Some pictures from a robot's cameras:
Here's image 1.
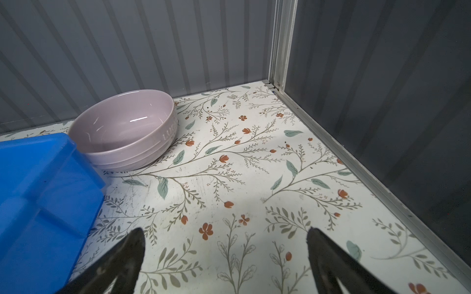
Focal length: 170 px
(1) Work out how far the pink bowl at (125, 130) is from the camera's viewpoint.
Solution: 0.335 m
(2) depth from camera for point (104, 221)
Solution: 0.209 m
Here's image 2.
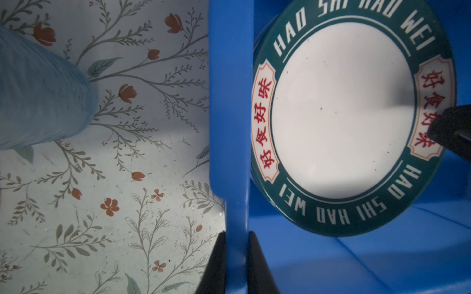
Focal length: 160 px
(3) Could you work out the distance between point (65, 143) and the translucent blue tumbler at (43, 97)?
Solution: 0.070 m
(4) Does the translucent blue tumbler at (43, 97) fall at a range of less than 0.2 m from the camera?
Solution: Yep
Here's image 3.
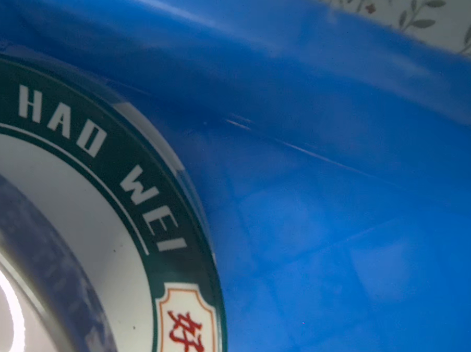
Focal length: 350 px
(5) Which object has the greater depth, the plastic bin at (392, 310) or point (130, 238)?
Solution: The plastic bin at (392, 310)
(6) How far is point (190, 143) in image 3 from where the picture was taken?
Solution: 0.164 m
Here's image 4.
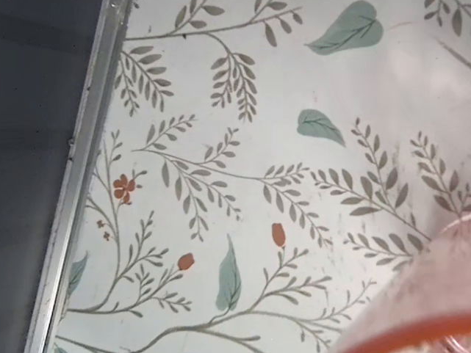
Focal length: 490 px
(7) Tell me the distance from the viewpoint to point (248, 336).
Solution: 0.230 m
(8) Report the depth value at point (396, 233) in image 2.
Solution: 0.154 m
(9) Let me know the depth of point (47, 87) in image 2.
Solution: 0.104 m
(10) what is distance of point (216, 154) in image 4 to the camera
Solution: 0.232 m
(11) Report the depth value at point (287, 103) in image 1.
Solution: 0.370 m
